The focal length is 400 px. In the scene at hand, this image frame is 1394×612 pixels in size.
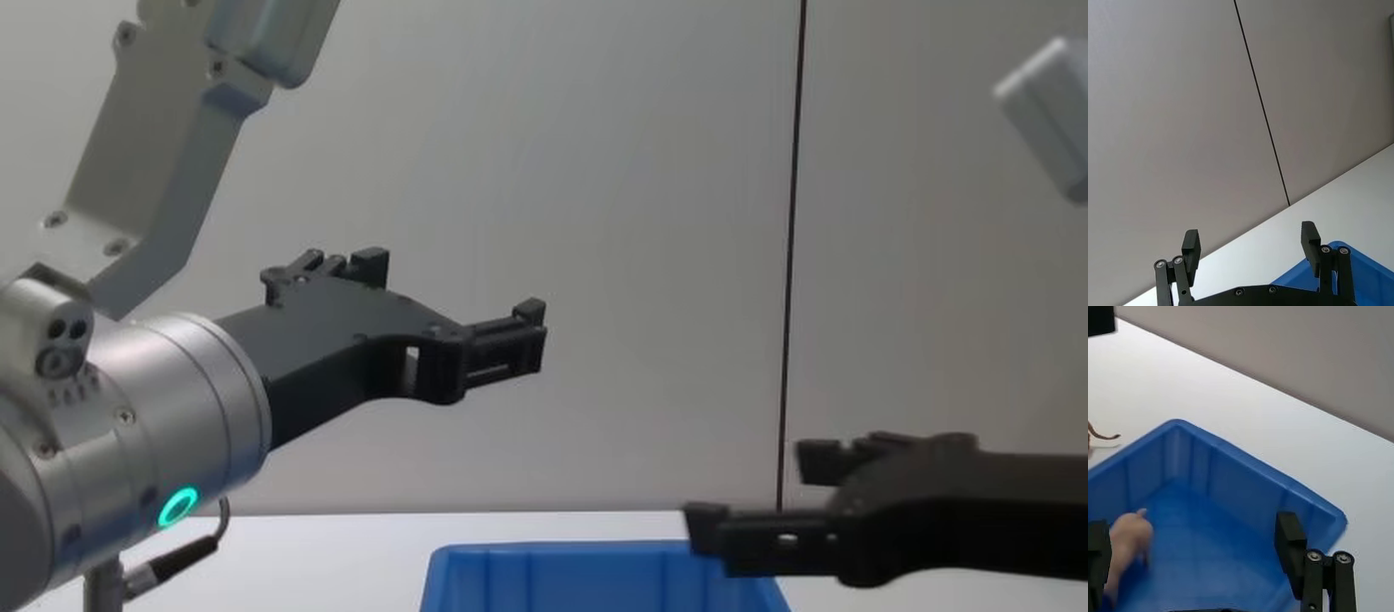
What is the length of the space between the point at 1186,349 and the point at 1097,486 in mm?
366

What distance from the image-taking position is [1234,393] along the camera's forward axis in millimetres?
546

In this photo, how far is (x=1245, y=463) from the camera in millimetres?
338

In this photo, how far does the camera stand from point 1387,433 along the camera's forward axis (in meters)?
0.517

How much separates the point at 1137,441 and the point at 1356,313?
0.963ft

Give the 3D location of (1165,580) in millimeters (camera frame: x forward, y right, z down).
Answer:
(324, -62, 98)

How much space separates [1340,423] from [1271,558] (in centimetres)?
23.3

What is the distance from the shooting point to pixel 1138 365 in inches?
22.37

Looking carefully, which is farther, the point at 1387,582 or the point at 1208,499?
the point at 1208,499

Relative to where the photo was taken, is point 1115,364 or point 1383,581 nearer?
point 1383,581

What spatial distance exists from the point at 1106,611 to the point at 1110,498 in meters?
0.090

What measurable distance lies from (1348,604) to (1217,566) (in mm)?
211

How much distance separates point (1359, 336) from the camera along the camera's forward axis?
475 mm

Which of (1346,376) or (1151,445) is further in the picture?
(1346,376)

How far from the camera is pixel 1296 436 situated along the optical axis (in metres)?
0.494

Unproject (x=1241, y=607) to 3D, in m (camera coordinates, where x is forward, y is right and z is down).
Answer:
(0.319, -0.001, 0.115)

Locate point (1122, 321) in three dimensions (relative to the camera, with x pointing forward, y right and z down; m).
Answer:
(0.668, -0.209, -0.245)

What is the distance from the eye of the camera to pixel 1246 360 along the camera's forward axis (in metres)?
0.581

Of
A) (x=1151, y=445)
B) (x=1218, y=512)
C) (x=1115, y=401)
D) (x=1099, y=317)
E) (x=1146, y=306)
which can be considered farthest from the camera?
(x=1146, y=306)

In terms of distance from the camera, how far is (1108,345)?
23.61 inches

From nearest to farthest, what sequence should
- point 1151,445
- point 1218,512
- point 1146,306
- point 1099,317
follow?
point 1099,317 → point 1151,445 → point 1218,512 → point 1146,306

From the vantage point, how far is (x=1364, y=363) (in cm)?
48.7

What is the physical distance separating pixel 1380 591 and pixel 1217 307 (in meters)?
0.417
